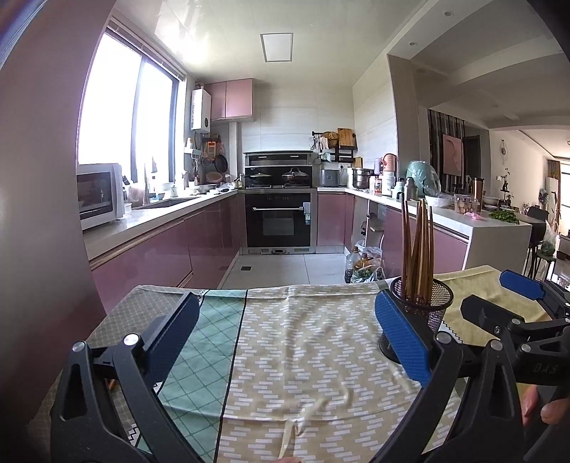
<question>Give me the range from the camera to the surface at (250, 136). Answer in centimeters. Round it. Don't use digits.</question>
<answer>Two hundred eighty-three centimetres.</answer>
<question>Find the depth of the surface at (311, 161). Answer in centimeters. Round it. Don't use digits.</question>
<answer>Two hundred eighty-three centimetres.</answer>
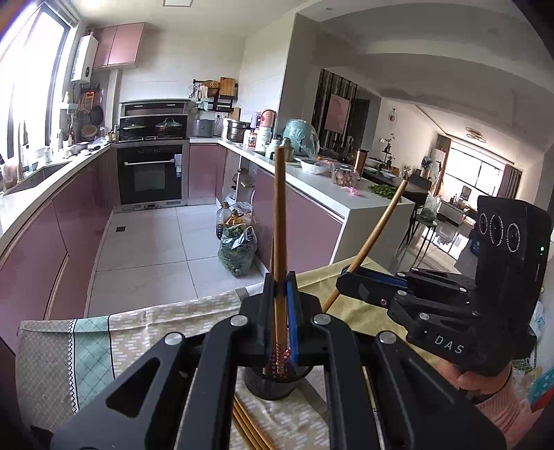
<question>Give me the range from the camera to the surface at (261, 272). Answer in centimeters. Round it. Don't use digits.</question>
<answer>One hundred fifty-six centimetres.</answer>
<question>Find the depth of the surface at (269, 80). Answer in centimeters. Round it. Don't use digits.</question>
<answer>One hundred seventy-four centimetres.</answer>
